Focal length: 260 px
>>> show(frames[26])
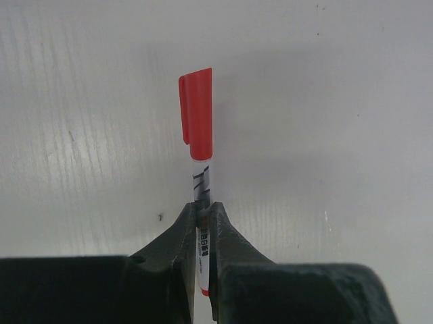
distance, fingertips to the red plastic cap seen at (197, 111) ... 6 centimetres
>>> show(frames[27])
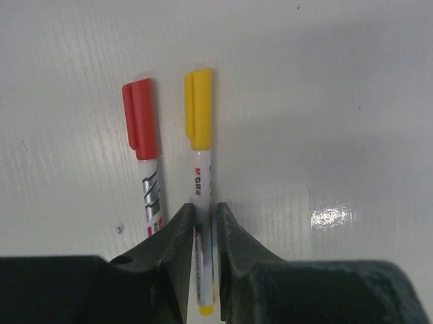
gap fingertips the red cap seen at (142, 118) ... 6 centimetres
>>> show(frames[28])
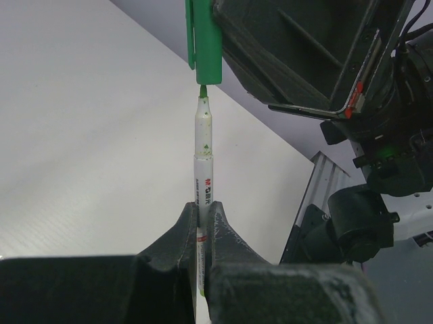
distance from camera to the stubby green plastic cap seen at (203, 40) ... 11 centimetres
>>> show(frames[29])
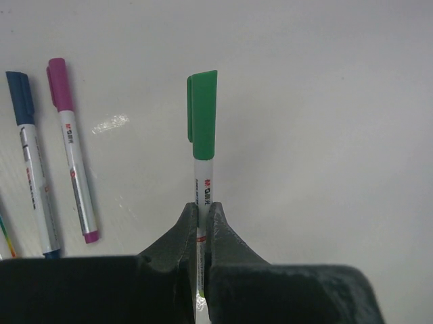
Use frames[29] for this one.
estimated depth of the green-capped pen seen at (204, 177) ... 13 centimetres
